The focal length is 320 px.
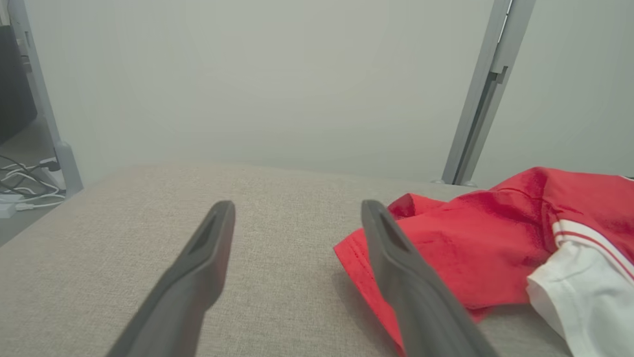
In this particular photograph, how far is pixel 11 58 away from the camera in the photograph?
126.6 cm

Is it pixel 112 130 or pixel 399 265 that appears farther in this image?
pixel 112 130

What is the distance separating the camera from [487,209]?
28.5 cm

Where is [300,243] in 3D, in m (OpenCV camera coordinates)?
(-0.015, 0.060, 0.291)

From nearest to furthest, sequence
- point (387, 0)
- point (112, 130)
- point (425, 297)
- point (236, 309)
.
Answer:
point (425, 297) → point (236, 309) → point (387, 0) → point (112, 130)

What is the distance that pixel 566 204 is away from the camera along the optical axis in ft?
0.804

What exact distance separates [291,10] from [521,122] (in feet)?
1.713

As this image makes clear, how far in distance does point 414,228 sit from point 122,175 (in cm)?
38.4

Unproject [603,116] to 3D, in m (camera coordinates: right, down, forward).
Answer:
(0.586, -0.127, 0.653)

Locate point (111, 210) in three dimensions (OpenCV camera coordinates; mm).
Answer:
(-219, 34, 329)

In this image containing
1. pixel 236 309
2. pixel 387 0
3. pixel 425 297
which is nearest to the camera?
pixel 425 297

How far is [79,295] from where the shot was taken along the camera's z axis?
0.736 ft

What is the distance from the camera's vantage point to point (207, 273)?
76 mm

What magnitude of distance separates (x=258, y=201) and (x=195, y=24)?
458mm

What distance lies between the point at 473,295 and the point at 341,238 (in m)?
0.121

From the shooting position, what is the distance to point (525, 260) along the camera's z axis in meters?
0.237

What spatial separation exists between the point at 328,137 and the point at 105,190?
45.4cm

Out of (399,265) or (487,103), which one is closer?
(399,265)

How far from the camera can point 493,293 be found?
8.74 inches

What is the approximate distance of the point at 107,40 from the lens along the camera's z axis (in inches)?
25.19

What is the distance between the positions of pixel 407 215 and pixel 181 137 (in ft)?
1.968

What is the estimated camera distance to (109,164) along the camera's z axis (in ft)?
2.565

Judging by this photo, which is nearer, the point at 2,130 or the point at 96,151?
the point at 96,151
